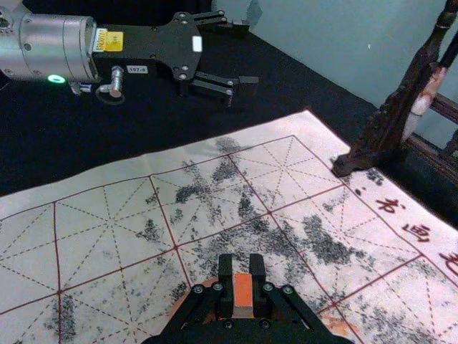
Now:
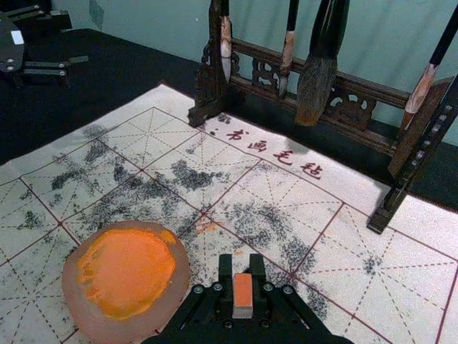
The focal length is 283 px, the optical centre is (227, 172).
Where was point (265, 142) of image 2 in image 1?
[427, 230]
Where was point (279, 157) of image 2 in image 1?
[448, 261]
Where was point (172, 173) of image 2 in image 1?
[302, 230]
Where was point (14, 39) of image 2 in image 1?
[194, 46]
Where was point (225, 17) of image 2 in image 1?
[443, 69]
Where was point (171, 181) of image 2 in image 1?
[300, 241]
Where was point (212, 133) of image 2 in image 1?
[358, 192]
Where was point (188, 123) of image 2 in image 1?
[331, 169]
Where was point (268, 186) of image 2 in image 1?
[428, 301]
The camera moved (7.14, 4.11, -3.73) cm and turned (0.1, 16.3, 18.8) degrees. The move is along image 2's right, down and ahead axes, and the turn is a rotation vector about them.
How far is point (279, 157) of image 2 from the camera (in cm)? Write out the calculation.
Same point in image 1: (448, 261)
Lens distortion: small
Without the rotation = (448, 261) rotated by (-0.1, -16.3, -18.8) degrees = (354, 195)
Disparity in x = 354 − 279 = 75 px
Pixels from centre = 354 − 227 = 127 px
Depth = (focal length × move right − pixels from centre × move ahead) ÷ disparity = (283 × 7.14 − 127 × (-3.73)) ÷ 75 = (2020.62 − (-473.71)) ÷ 75 = 2494.33 ÷ 75 = 33.3 cm
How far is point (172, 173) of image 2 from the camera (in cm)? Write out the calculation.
Same point in image 1: (302, 230)
Lens distortion: small
Without the rotation = (302, 230) rotated by (-0.1, -16.3, -18.8) degrees = (235, 215)
Disparity in x = 235 − 172 = 63 px
Pixels from centre = 235 − 227 = 8 px
Depth = (focal length × move right − pixels from centre × move ahead) ÷ disparity = (283 × 7.14 − 8 × (-3.73)) ÷ 63 = (2020.62 − (-29.84)) ÷ 63 = 2050.46 ÷ 63 = 32.5 cm
